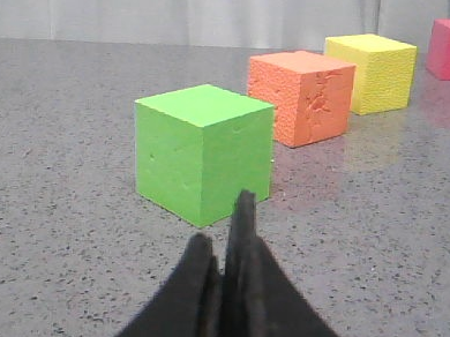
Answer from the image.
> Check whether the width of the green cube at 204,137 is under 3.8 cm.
No
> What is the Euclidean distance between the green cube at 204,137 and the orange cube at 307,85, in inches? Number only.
5.8
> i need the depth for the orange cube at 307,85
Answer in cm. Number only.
42.4
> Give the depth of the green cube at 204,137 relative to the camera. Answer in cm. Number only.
30.1
